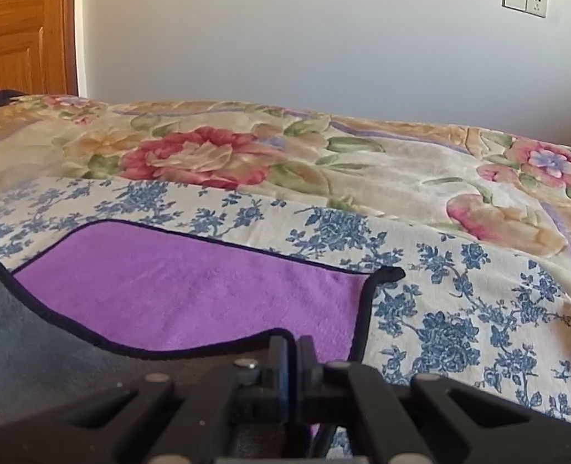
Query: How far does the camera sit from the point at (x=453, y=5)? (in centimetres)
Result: About 123.3 centimetres
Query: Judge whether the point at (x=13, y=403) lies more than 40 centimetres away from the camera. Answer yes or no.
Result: No
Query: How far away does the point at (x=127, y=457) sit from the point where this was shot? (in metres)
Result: About 0.058 metres
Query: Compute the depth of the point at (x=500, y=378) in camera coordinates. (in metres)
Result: About 0.230 metres
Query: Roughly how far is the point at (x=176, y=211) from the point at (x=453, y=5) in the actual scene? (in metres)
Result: About 1.344 metres
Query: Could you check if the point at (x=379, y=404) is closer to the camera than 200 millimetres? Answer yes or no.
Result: Yes
